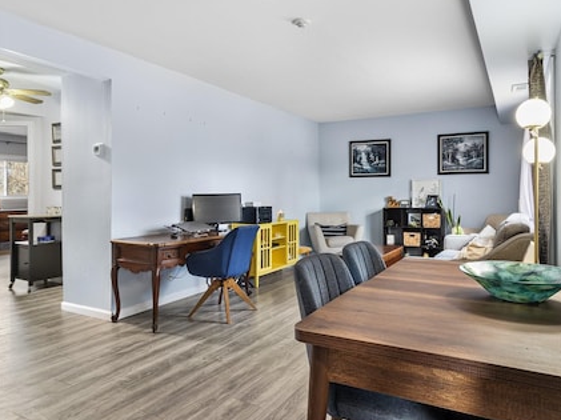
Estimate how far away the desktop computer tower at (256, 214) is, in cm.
498.0
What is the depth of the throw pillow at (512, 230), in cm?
339.0
